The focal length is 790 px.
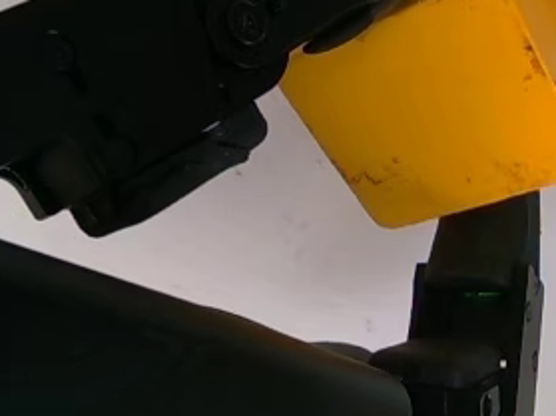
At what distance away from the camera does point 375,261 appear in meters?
0.332

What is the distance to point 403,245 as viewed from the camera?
32.1cm

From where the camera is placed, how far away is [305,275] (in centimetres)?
34.9

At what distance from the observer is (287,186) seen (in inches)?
12.28

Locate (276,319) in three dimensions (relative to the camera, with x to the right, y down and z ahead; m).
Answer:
(0.000, 0.053, 0.378)

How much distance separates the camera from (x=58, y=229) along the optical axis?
1.192 ft

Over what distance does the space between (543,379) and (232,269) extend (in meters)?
0.155

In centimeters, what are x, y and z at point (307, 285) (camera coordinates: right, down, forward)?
(1.4, 3.5, 35.4)

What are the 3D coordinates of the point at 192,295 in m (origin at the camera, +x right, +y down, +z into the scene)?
(-0.040, 0.041, 0.380)

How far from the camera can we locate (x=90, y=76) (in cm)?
8.2

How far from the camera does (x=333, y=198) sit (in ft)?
1.019

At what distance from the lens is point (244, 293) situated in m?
0.369

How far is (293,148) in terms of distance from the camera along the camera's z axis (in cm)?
29.7
